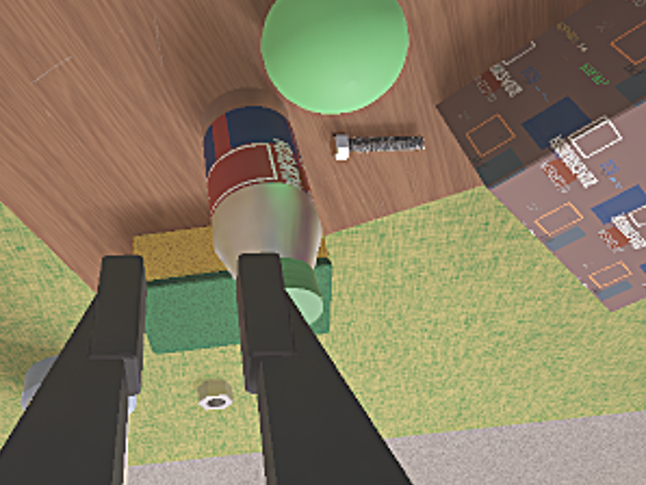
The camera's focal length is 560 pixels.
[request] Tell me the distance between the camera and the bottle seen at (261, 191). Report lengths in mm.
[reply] 220
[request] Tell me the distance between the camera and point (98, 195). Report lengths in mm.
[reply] 295
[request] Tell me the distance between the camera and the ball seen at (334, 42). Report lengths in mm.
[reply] 195
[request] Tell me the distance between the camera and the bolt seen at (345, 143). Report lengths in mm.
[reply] 292
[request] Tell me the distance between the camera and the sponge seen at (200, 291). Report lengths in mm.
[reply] 316
